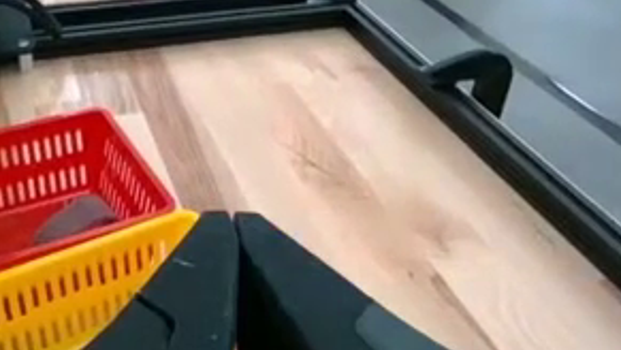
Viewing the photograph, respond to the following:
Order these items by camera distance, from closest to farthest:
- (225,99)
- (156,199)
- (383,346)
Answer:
(383,346) < (156,199) < (225,99)

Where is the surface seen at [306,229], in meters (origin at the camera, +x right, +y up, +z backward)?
(-0.005, -0.034, -0.450)

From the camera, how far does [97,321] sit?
344 mm

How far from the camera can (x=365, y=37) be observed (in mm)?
663

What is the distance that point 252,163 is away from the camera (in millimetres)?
498

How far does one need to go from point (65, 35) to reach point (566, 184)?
1.342 ft

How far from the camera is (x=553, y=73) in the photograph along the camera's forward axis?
102.11 inches

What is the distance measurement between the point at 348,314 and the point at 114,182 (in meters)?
0.37

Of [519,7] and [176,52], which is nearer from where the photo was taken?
[176,52]

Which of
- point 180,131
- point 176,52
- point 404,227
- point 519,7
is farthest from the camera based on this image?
point 519,7

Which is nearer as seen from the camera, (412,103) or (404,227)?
(404,227)

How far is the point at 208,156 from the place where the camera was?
498 mm

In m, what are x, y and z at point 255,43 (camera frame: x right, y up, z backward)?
(-0.054, 0.124, -0.650)

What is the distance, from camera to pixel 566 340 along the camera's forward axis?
1.348 feet

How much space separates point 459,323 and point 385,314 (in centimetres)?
34.6

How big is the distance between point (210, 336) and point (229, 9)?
24.76 inches

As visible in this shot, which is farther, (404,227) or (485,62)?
(485,62)

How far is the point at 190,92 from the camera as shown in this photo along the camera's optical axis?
0.57m

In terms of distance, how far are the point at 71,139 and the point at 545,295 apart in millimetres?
296

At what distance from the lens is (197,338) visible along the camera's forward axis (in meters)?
0.07

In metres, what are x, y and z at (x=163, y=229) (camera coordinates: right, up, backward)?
(-0.076, -0.028, -0.350)

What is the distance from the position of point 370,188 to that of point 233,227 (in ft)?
1.30

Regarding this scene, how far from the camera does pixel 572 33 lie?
2.87 metres
